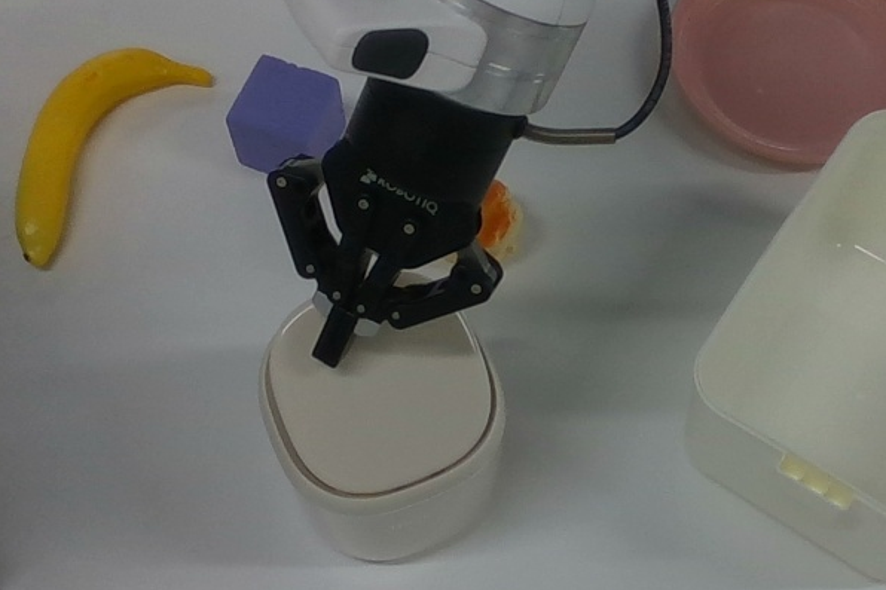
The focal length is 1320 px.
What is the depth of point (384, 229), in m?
0.656
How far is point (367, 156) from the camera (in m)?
0.615
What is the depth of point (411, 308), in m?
0.672
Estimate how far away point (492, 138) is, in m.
0.609
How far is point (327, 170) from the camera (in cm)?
65.0
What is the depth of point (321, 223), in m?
0.686
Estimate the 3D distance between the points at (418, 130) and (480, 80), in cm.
4.1
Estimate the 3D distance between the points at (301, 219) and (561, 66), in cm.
15.8
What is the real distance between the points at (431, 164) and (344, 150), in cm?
6.0
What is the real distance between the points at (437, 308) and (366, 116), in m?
0.107
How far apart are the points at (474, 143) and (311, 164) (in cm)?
9.8
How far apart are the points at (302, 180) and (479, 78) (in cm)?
13.1
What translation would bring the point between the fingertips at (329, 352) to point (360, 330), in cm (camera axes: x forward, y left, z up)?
-2.0, -1.9, 1.2
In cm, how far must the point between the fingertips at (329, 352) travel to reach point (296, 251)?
6.6
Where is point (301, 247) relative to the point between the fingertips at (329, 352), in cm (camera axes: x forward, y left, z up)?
-4.0, 0.9, 5.4
